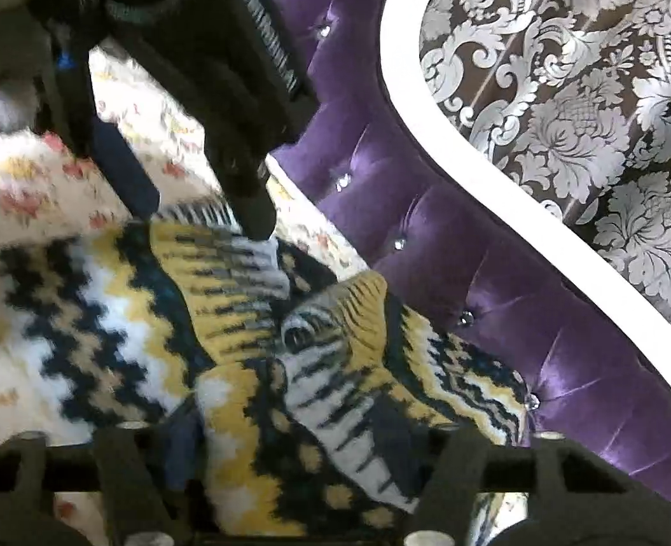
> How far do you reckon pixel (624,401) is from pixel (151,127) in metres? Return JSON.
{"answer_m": 0.462}
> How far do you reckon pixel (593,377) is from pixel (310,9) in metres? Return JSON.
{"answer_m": 0.487}
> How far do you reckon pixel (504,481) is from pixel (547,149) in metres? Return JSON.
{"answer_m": 0.430}
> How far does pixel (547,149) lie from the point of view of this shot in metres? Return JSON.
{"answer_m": 0.435}
